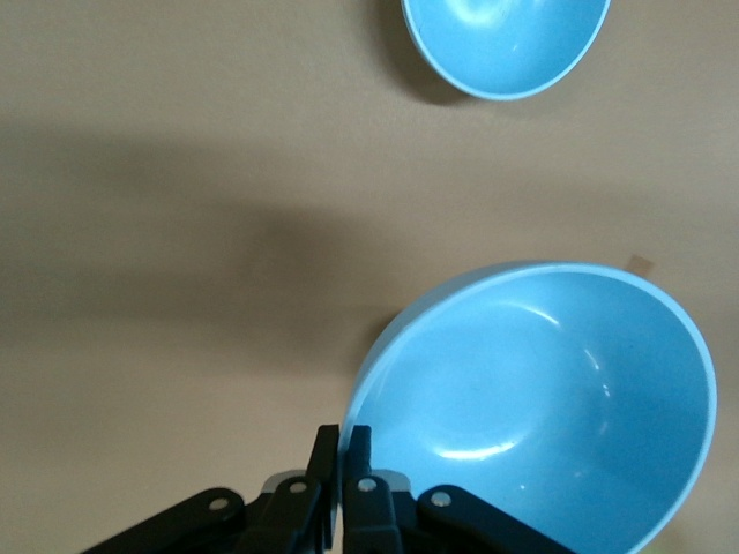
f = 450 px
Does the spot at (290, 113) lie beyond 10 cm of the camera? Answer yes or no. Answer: yes
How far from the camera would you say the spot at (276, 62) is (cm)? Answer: approximately 30.0 cm
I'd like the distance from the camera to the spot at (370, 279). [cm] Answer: approximately 37.3 cm
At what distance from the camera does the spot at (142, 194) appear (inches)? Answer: approximately 12.3 in
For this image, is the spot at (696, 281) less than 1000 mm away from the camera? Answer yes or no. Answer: yes
